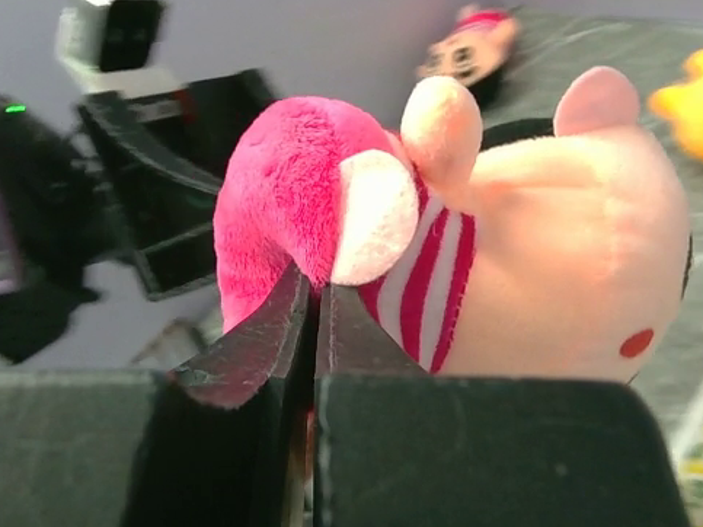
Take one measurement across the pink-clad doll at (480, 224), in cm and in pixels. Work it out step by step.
Actual span ≈ 14.6 cm
Edge pixels: (214, 224), (689, 224)
Span in pixels = 689 - 214 = 475 px
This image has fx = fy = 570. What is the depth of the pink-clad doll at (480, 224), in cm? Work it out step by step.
Depth = focal length × actual span / span in pixels = 570 × 14.6 / 475 = 17.5 cm
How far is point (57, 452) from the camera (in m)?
0.03
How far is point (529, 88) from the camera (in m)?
0.79
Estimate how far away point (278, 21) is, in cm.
75.0
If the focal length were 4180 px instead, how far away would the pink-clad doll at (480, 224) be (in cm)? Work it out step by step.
Depth = focal length × actual span / span in pixels = 4180 × 14.6 / 475 = 128.5 cm
